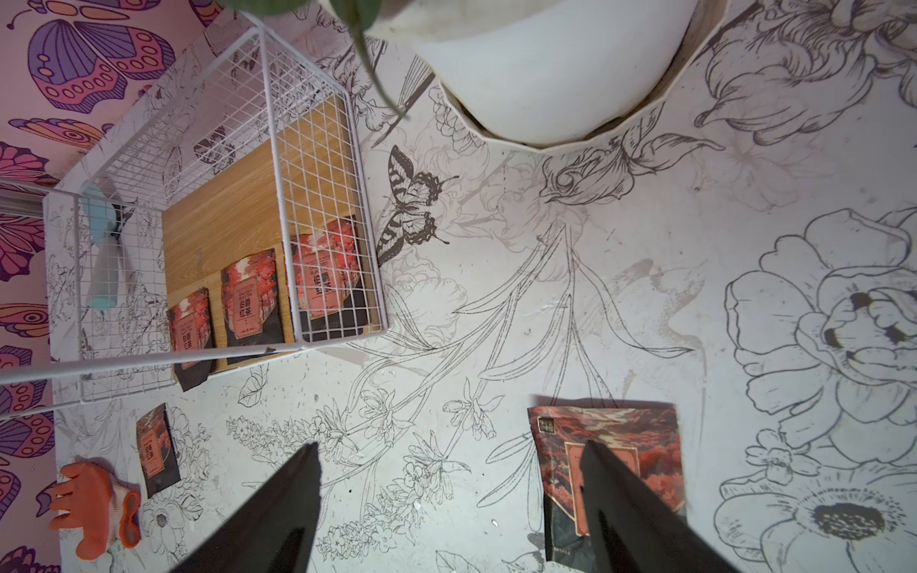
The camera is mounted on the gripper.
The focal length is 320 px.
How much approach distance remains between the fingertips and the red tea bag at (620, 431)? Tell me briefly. The red tea bag at (620, 431) is 6.2cm ahead.
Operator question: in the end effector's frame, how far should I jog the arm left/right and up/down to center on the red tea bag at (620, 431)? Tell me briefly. The gripper should go 9.3cm right and 6.1cm down.
